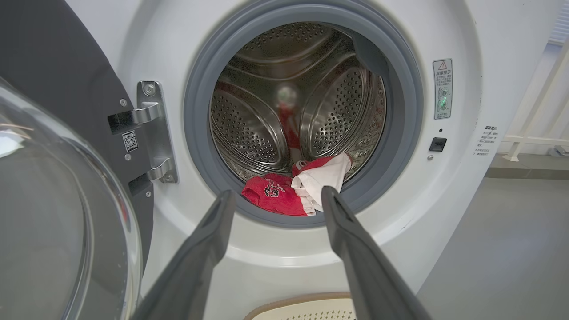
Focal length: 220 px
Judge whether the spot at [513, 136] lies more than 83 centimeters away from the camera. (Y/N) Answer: Y
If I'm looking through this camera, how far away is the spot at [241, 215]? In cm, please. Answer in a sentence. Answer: The distance between the lens and the spot at [241, 215] is 34 centimeters.
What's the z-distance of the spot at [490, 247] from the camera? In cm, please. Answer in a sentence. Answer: From the viewpoint of this photo, the spot at [490, 247] is 71 centimeters away.
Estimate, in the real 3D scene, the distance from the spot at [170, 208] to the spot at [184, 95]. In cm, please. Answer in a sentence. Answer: The vector from the spot at [170, 208] to the spot at [184, 95] has a length of 17 centimeters.
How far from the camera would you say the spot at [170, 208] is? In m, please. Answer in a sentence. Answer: From the viewpoint of this photo, the spot at [170, 208] is 0.32 meters away.
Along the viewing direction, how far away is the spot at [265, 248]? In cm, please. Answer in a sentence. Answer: Measured from the camera, the spot at [265, 248] is 38 centimeters away.
